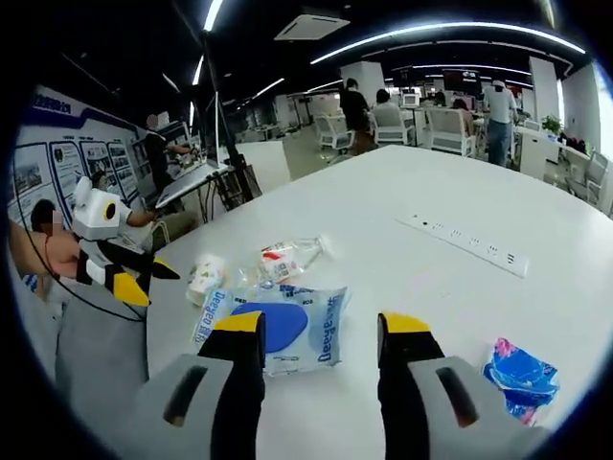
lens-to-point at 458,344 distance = 0.165m.
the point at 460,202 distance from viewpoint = 0.408m.
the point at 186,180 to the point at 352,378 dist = 0.756m.
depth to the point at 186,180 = 0.618m.
